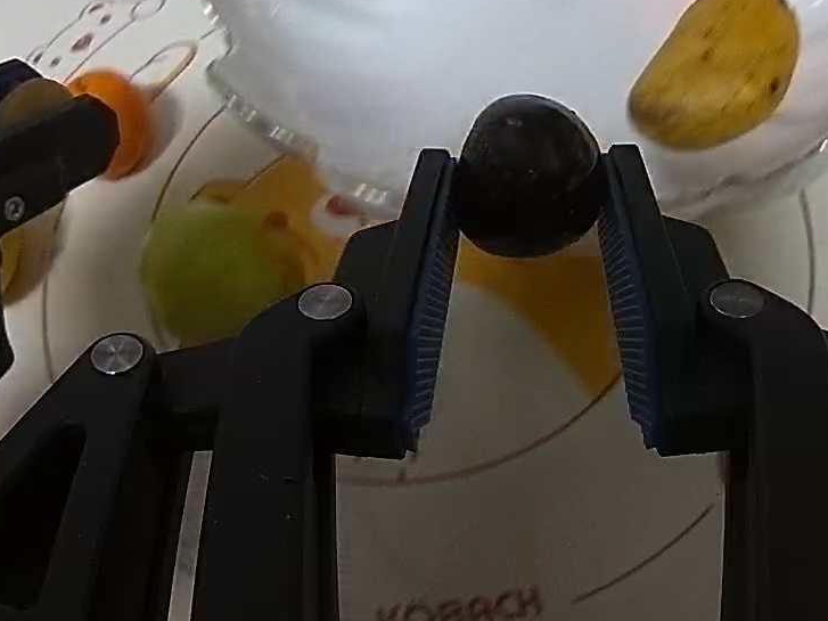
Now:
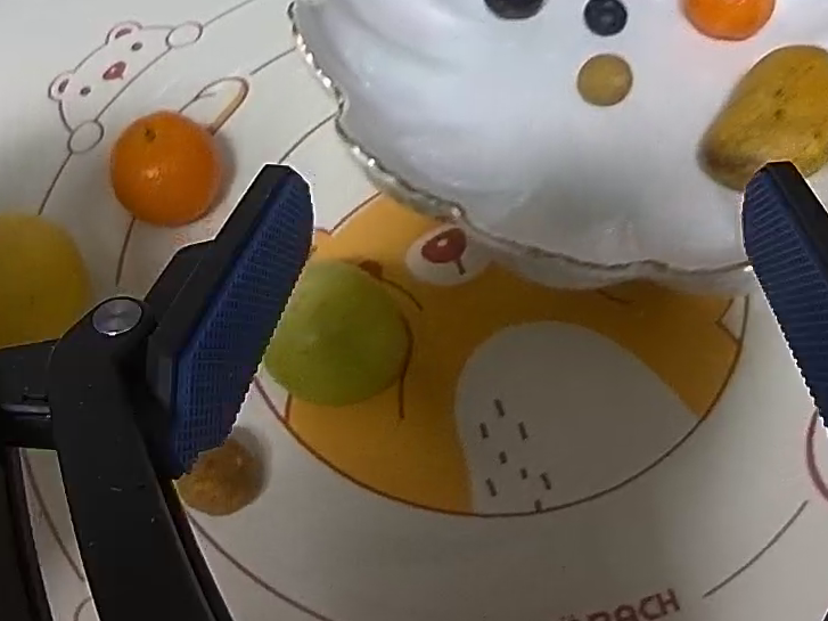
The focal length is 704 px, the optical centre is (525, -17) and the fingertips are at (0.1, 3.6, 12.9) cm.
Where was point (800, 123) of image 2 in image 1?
[730, 65]
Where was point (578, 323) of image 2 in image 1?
[473, 284]
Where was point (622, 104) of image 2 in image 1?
[553, 55]
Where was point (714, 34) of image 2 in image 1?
out of view
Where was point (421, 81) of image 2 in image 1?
[343, 37]
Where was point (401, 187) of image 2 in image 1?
[288, 138]
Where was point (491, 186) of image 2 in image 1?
[394, 140]
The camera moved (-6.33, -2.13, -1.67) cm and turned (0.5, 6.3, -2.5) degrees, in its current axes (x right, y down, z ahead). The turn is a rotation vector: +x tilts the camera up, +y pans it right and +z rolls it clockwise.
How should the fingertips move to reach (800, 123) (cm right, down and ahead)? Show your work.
In image 1: (730, 65)
Lens distortion: too large to triangulate
Depth ≈ 25.0 cm
Right of the camera ≈ 10.4 cm
Down from the camera ≈ 5.4 cm
Offset = (right, down, depth) − fingertips = (10.4, 5.4, 25.0) − (0.1, 3.6, 12.9) = (10.3, 1.8, 12.1) cm
Between the fingers? no
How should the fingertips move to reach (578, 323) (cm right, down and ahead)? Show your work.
In image 1: (473, 284)
Lens distortion: significant, but it mostly cancels in the depth
Without the rotation = (473, 284) rotated by (-0.5, -6.3, 2.5) degrees = (380, 292)
Disparity in x = 380 − 578 = -198 px
Pixels from centre = 380 − 525 = -145 px
Depth = (focal length × move right − pixels from centre × move ahead) / disparity = (704 × (-6.33) − (-145) × (-1.67)) / (-198) = (-4456.32 − 242.15) / (-198) = -4698.47 / (-198) = 23.7 cm
Right of the camera ≈ 1.9 cm
Down from the camera ≈ 12.5 cm
Offset = (right, down, depth) − fingertips = (1.9, 12.5, 23.7) − (0.1, 3.6, 12.9) = (1.8, 8.9, 10.8) cm
Between the fingers? no
